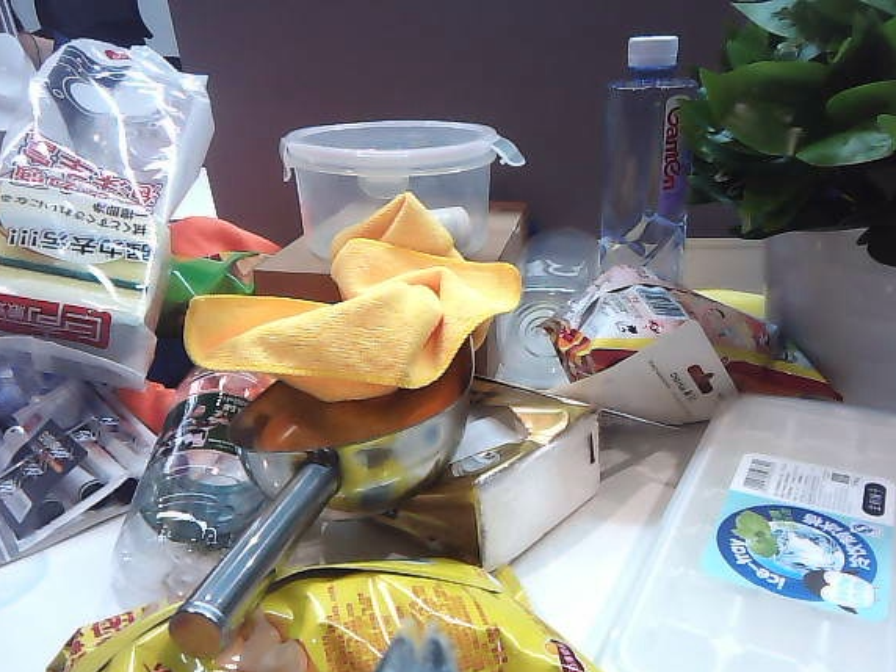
How far off is the yellow cloth near <359, 314> from whoever took this picture in centimetres? A rough figure will do. -> 38
Find the metal ice scoop and give the pixel. -> <359, 447>
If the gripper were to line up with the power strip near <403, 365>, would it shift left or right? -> Not visible.
